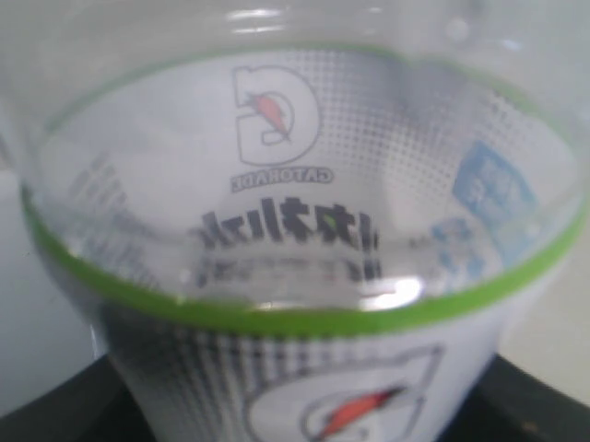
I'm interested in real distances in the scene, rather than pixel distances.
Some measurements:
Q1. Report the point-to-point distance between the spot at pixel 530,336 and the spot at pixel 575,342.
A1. 1.9 cm

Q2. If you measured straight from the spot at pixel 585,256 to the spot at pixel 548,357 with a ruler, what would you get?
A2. 7.9 cm

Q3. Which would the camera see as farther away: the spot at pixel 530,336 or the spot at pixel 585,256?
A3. the spot at pixel 585,256

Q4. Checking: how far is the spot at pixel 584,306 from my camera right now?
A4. 22.2 cm

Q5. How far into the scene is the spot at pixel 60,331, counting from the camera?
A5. 20.9 cm

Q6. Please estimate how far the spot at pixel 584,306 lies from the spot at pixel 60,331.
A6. 24.8 cm

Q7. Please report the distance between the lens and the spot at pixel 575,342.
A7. 20.4 cm

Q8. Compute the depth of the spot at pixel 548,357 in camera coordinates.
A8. 19.8 cm

